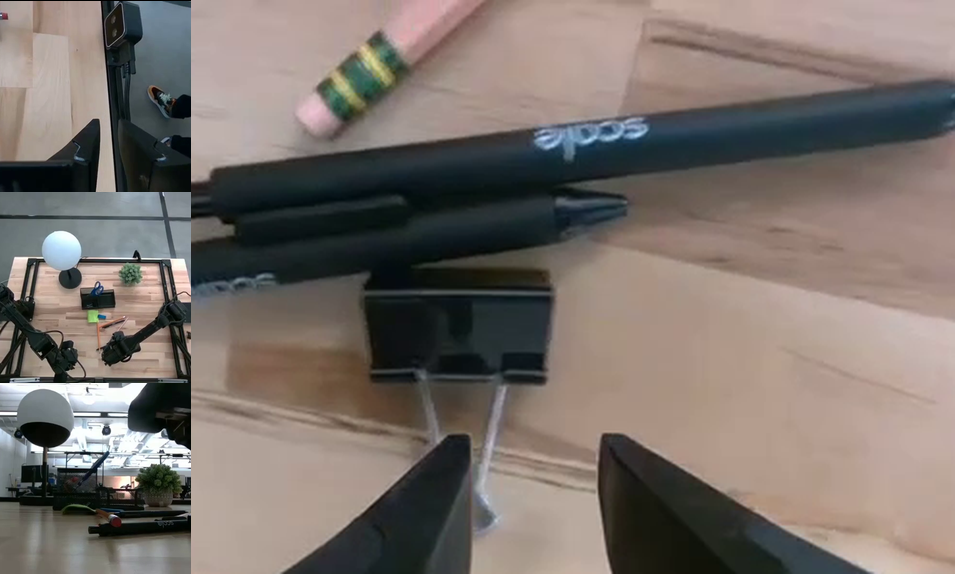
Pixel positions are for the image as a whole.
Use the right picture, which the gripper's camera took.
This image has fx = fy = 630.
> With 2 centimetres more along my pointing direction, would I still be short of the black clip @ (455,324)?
No.
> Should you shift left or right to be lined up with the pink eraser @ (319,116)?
Left.
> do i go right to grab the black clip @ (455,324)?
No.
